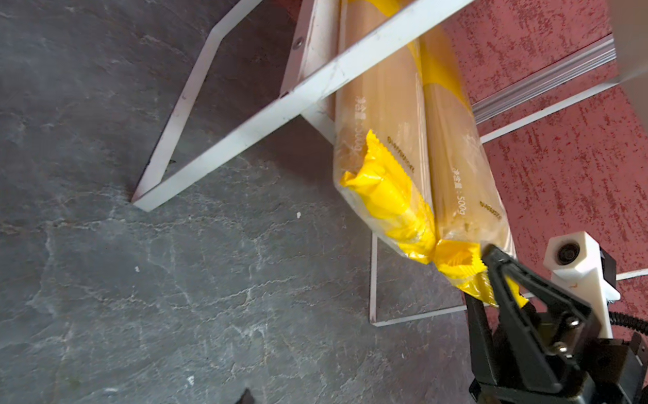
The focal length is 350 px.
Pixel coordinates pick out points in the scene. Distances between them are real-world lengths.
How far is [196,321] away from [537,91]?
2.528ft

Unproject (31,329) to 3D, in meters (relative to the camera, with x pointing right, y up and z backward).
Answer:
(-0.152, -0.063, -0.200)

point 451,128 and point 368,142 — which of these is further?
point 451,128

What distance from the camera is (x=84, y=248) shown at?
23.0cm

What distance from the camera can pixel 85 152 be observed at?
0.25 metres

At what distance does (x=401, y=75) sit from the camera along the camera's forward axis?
20.4 cm

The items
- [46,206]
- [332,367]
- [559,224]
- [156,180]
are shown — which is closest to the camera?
[46,206]

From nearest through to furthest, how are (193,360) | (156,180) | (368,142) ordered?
(368,142), (193,360), (156,180)

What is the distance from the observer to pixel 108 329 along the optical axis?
0.22m

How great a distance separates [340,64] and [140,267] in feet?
0.62

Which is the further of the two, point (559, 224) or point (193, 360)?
point (559, 224)

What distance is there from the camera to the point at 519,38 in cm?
60.7

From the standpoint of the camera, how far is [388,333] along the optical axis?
17.42 inches

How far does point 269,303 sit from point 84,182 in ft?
0.53

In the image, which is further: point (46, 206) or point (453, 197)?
point (46, 206)

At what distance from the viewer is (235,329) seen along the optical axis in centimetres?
28.7

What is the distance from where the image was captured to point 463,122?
251 millimetres

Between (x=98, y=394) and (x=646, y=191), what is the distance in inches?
31.00

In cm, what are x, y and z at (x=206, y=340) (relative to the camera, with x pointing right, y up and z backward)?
(-8.5, -9.7, -26.6)

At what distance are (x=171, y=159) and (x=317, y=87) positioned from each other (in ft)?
0.58

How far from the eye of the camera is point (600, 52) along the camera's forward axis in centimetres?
62.6

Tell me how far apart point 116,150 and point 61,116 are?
1.33 inches

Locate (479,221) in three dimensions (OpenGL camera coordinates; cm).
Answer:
(9.0, -1.0, -19.0)
